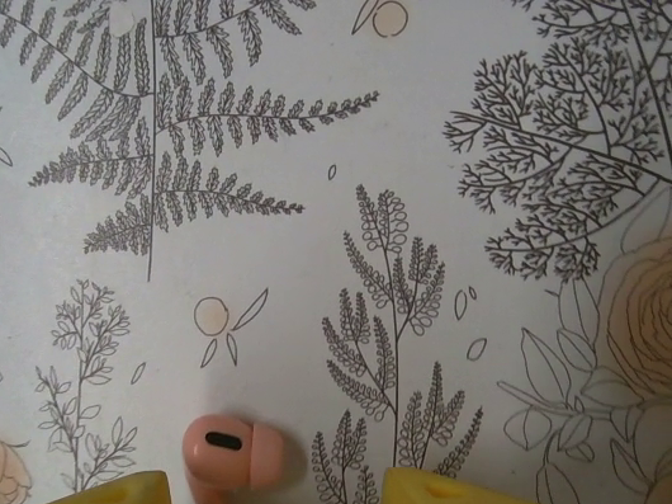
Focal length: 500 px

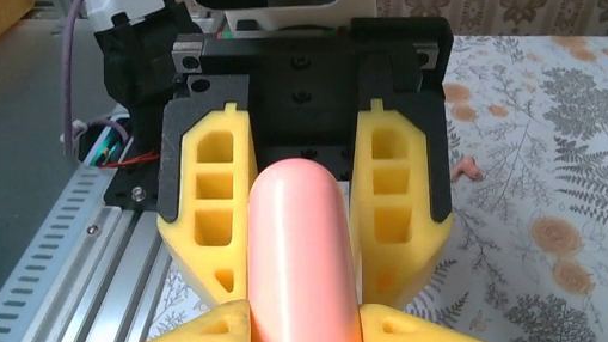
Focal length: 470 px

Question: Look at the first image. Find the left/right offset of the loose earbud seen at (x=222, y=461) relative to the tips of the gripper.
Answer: left 11 mm

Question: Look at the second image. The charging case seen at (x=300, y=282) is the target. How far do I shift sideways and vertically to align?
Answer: left 1 mm, up 15 mm

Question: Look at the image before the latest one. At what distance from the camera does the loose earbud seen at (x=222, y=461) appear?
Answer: 103 mm

